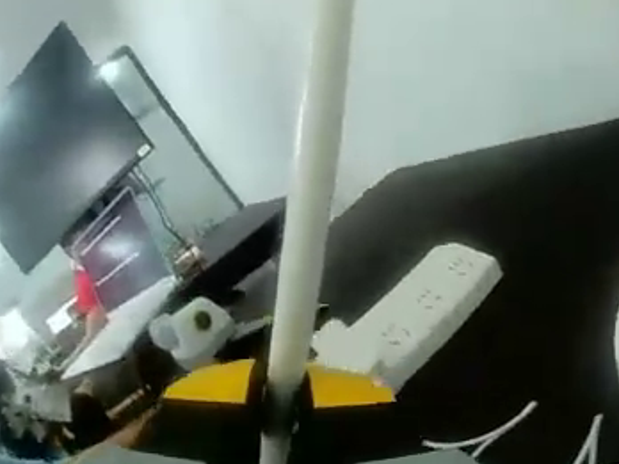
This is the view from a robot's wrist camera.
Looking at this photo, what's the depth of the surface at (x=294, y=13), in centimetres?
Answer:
77.1
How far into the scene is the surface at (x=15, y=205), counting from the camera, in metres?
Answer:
0.753
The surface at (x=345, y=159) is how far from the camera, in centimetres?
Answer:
109.4
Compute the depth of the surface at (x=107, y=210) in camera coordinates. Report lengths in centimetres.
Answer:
82.0
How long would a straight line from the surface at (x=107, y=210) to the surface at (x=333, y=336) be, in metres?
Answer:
0.751
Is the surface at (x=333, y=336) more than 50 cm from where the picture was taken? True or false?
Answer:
false
